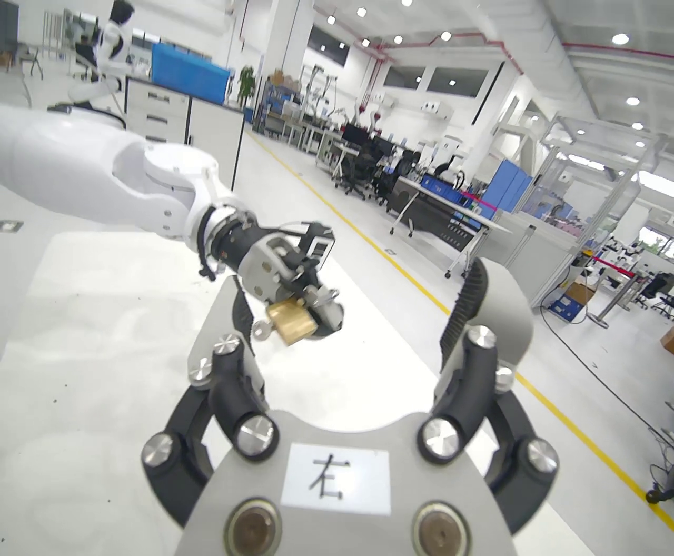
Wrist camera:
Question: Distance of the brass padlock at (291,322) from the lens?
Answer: 24 cm

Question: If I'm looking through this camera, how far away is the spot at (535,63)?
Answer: 383 cm

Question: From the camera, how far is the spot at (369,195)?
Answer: 506 cm

